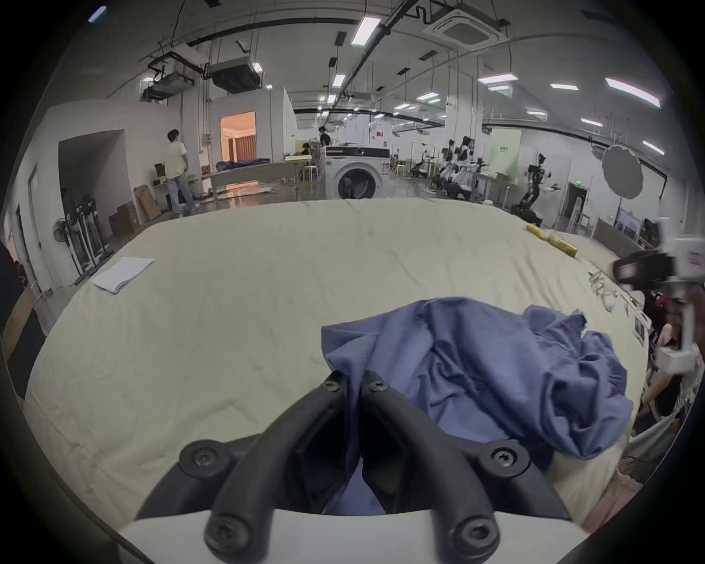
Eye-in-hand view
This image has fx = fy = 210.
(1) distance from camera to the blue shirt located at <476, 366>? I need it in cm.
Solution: 14.5cm
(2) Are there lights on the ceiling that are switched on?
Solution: Yes, several ceiling lights are on.
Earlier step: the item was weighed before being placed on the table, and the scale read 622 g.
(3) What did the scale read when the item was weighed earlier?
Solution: The scale read 622 g.
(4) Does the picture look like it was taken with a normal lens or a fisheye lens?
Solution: It looks like a fisheye lens, with curved edges and dark corners.
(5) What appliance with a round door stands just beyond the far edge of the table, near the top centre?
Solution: A front-loading washing machine
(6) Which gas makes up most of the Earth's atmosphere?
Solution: Nitrogen
